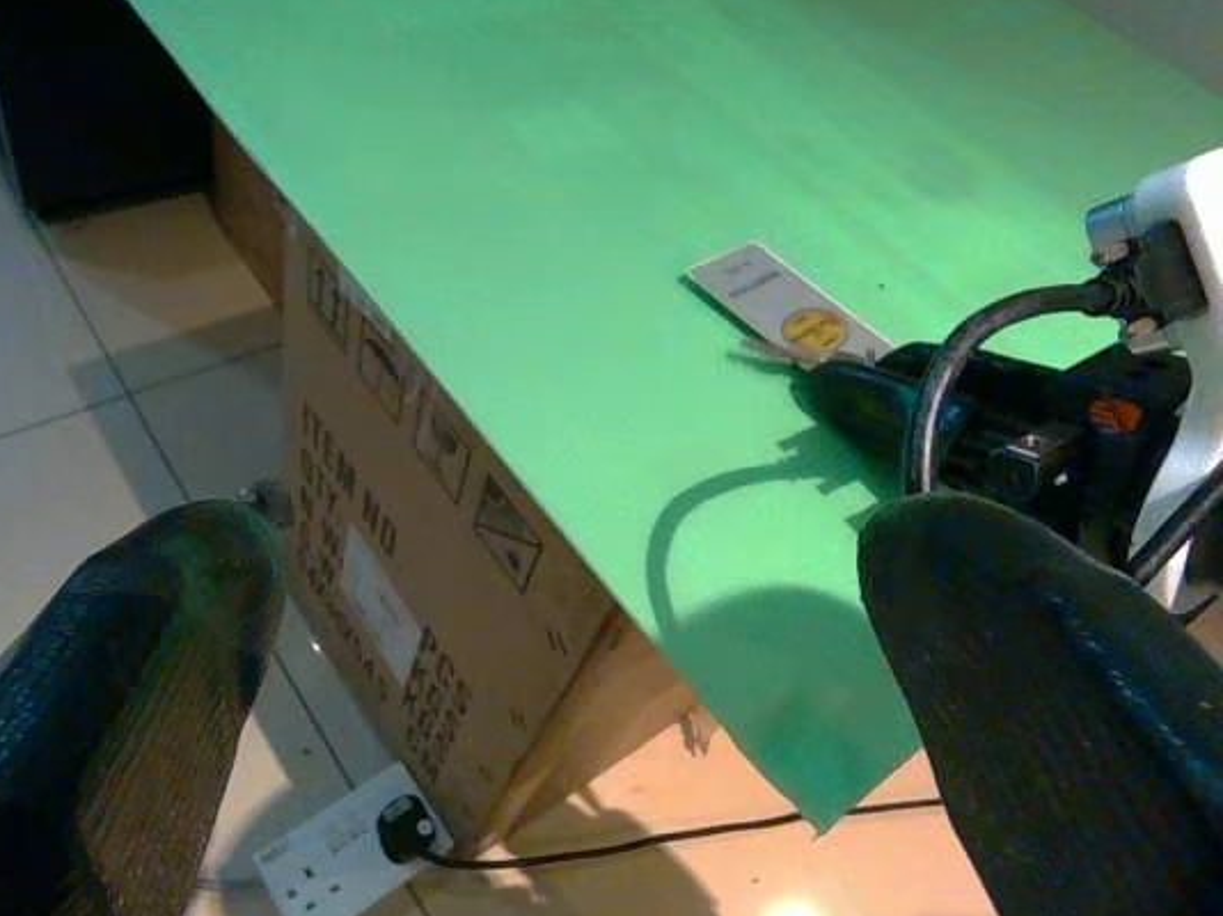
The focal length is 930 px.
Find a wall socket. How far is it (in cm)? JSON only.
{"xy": [324, 871], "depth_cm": 70.8}
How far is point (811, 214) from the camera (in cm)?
39.9
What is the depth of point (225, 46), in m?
0.392
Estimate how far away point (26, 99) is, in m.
0.882
